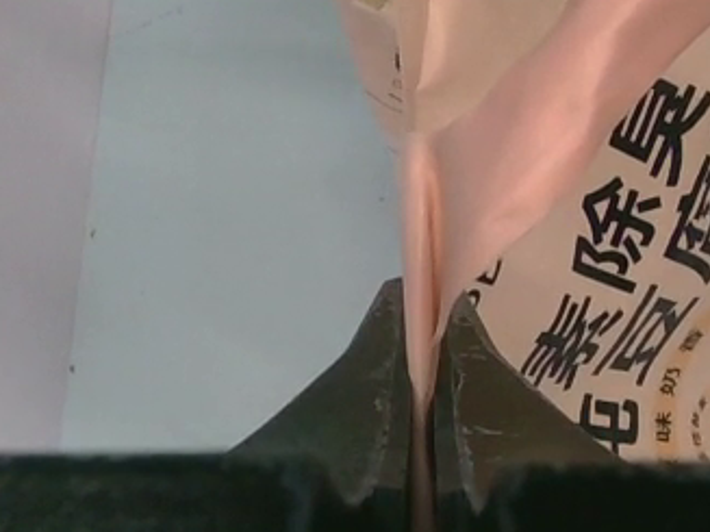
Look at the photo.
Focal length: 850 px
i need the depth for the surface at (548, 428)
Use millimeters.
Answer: approximately 84 mm
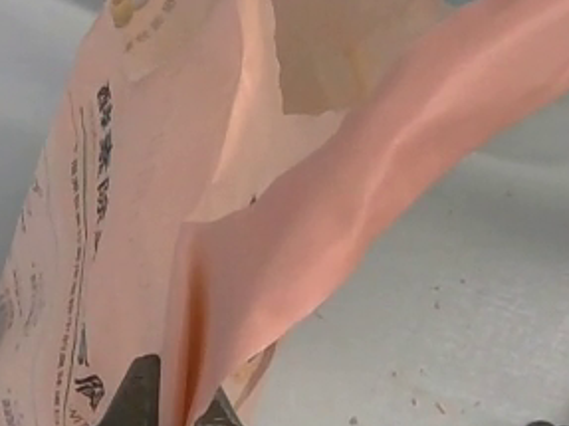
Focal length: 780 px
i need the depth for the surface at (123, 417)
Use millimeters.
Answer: approximately 110 mm
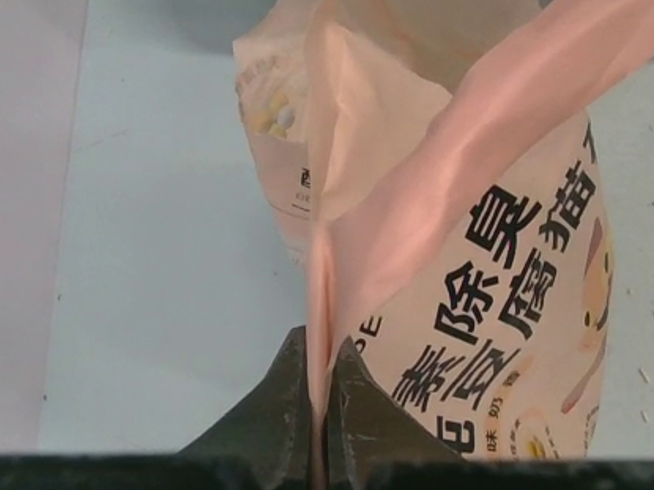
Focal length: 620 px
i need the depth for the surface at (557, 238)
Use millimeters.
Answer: approximately 217 mm
